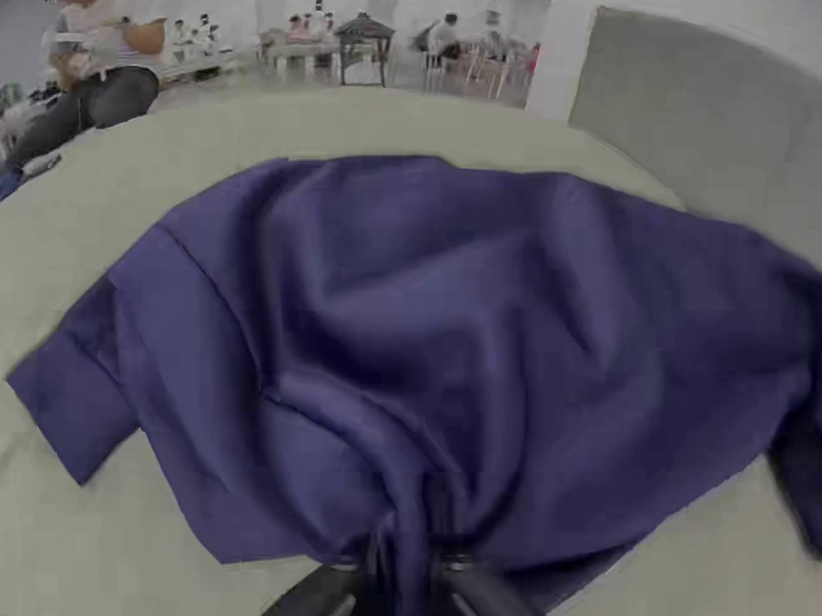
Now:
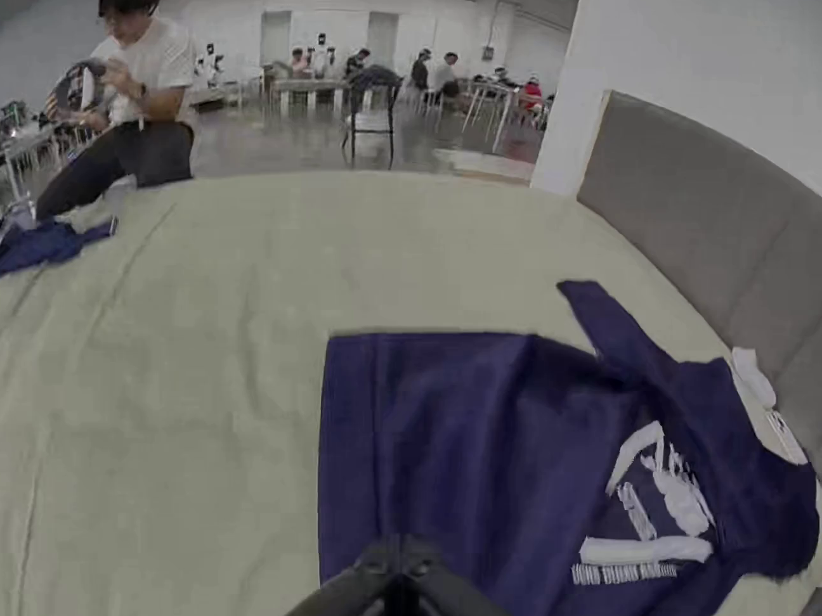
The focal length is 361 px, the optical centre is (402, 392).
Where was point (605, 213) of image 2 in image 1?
[602, 136]
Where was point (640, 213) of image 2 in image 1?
[639, 125]
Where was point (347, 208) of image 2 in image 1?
[284, 109]
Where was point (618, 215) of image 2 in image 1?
[614, 132]
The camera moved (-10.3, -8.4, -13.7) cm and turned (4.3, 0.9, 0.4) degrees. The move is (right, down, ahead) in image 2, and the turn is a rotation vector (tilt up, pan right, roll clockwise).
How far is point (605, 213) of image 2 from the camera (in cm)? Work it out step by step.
Same point in image 1: (602, 136)
Lens distortion: too large to triangulate
Estimated depth: about 83.6 cm
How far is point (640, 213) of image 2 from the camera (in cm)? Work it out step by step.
Same point in image 1: (639, 125)
Lens distortion: too large to triangulate
Estimated depth: about 70.7 cm
